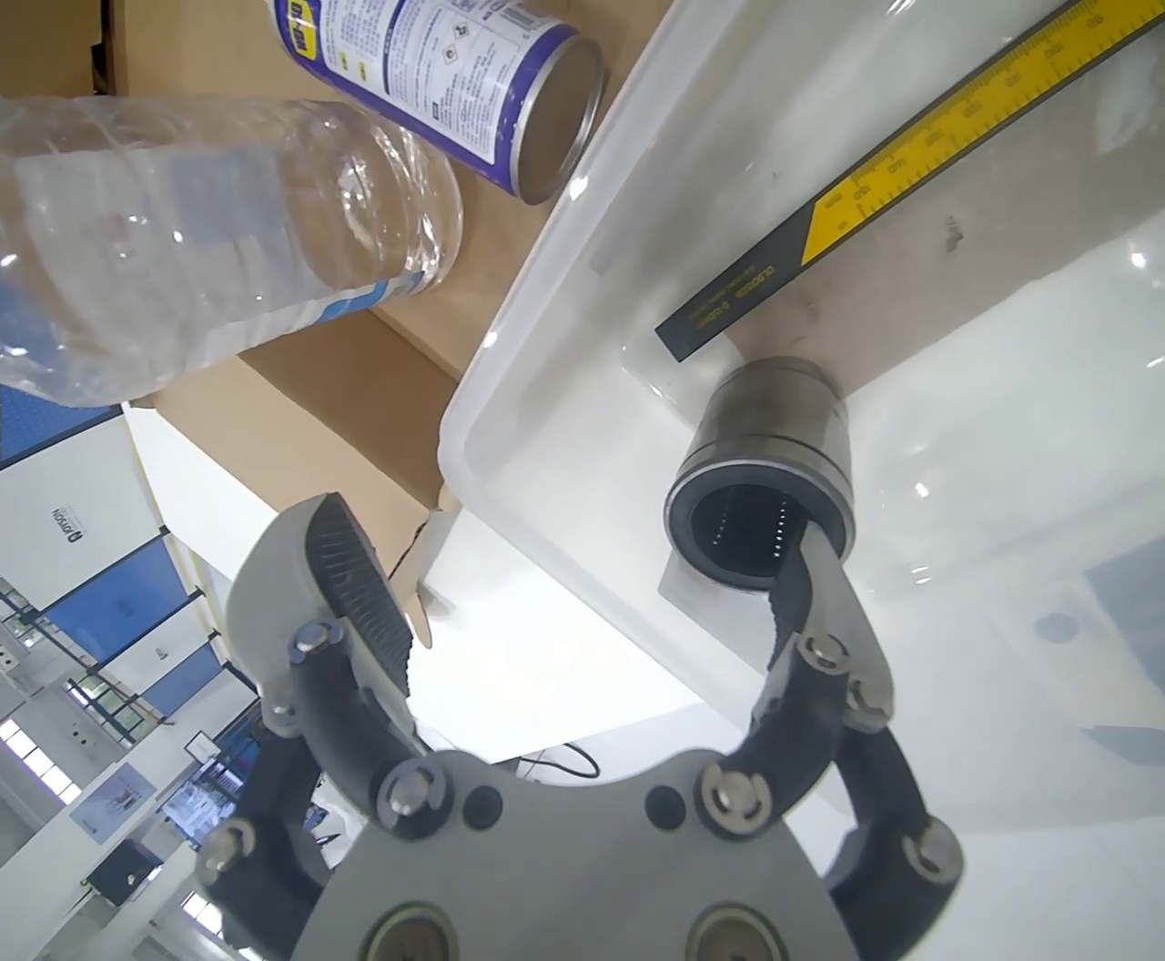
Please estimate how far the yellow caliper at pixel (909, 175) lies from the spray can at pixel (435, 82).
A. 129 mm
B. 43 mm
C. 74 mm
A. 129 mm
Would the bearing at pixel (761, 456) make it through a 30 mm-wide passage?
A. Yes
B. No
B. No
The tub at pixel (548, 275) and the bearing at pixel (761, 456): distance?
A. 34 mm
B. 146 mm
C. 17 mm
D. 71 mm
D. 71 mm
